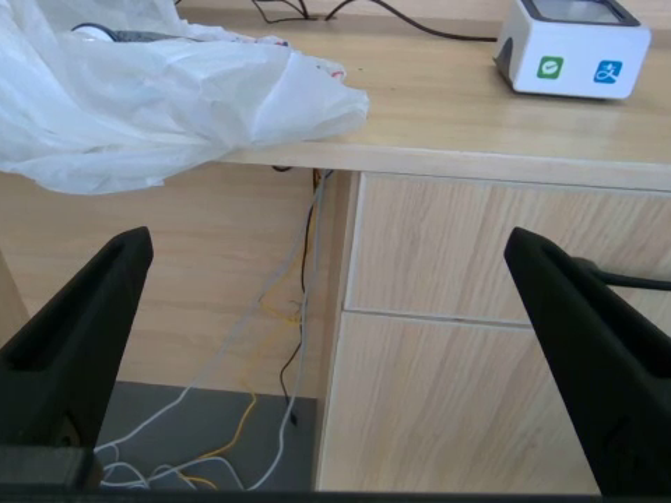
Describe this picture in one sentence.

Between two black gripper fingers, a light wooden desk holds a white plastic bag and a small white device with green and blue icons, with loose cables hanging down to a grey floor beside a wood-grain cabinet.

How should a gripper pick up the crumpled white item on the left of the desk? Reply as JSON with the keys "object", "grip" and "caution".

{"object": "white plastic bag", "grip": "pinch a gathered fold of the plastic and lift slowly", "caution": "the thin plastic may tear, and things inside could slip out"}

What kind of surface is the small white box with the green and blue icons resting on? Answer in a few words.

A light wood-grain desktop

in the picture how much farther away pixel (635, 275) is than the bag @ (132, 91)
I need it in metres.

0.154 m.

